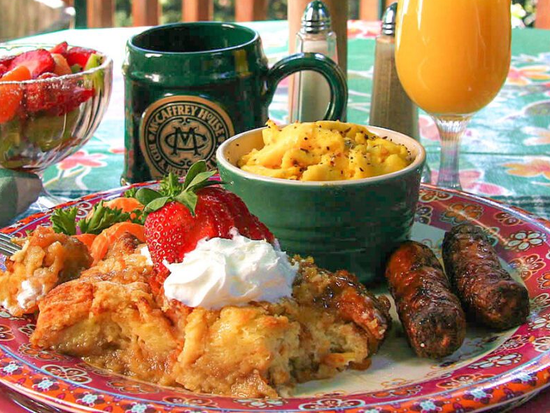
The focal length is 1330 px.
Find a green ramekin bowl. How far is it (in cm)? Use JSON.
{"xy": [331, 208], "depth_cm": 64.2}
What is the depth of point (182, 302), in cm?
56.9
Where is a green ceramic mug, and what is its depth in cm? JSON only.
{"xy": [203, 92], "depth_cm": 73.4}
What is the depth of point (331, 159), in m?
0.659
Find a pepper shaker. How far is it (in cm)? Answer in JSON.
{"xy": [391, 88], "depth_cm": 85.3}
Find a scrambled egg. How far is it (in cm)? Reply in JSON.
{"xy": [324, 152], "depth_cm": 66.5}
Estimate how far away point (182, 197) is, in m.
0.600
